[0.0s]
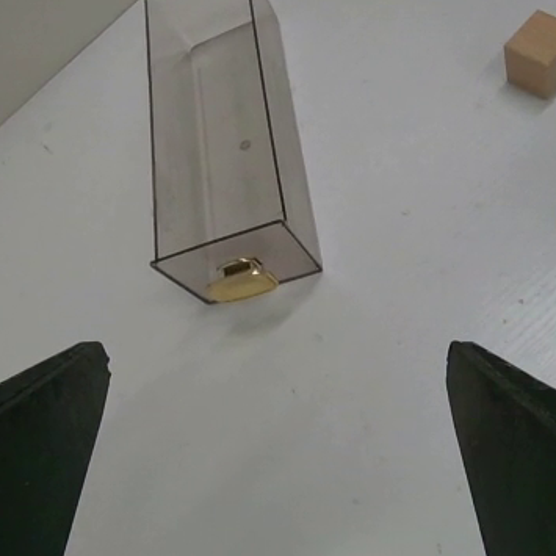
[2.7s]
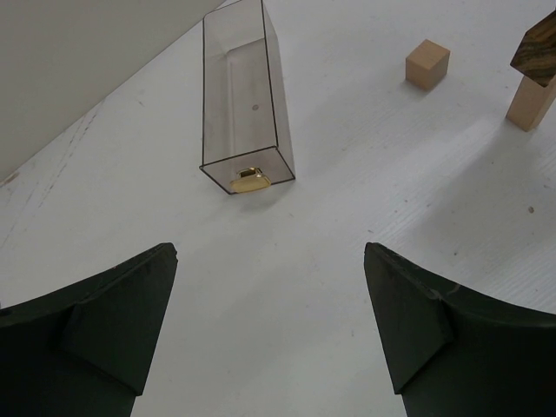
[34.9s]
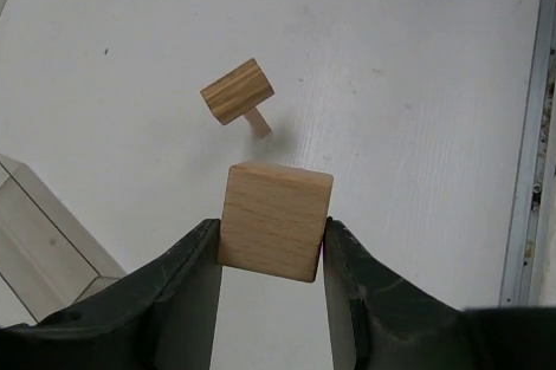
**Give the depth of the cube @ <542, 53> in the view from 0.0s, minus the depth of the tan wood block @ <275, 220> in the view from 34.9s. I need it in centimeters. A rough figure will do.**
20 cm

